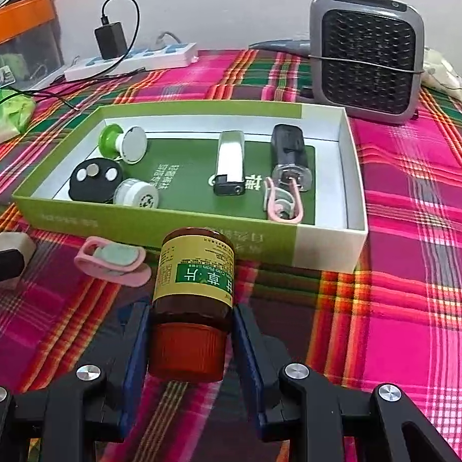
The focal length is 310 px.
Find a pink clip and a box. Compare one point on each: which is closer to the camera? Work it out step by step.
Pink clip: pixel (279, 198), depth ~ 18.8 cm
Box: pixel (330, 244), depth ~ 14.9 cm
Comparison: 14.9 < 18.8
Closer: box
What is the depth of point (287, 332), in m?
0.146
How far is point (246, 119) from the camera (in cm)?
26.0
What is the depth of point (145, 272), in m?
0.183
